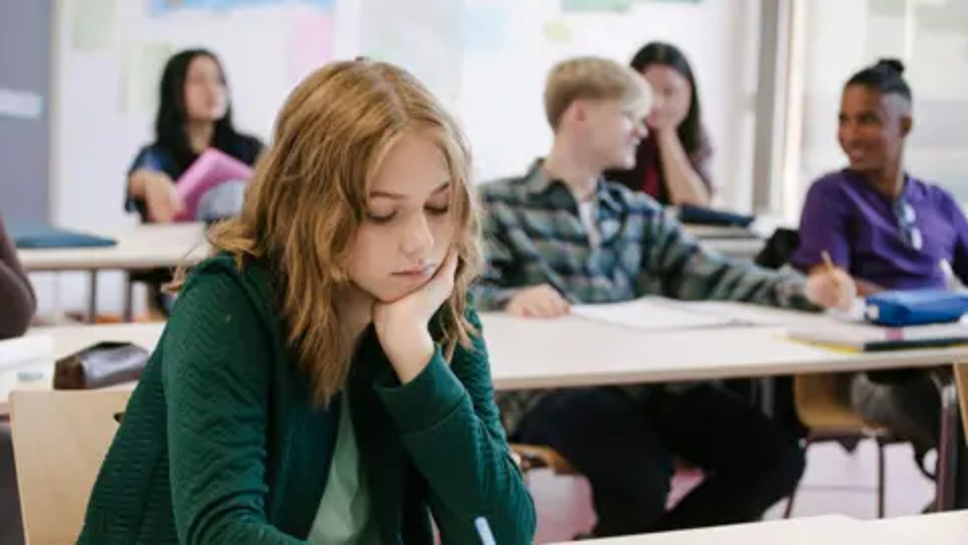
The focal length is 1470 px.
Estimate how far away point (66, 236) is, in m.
4.311
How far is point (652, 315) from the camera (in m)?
3.225
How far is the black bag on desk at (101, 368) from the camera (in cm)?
223.0
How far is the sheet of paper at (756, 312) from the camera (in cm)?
335.7
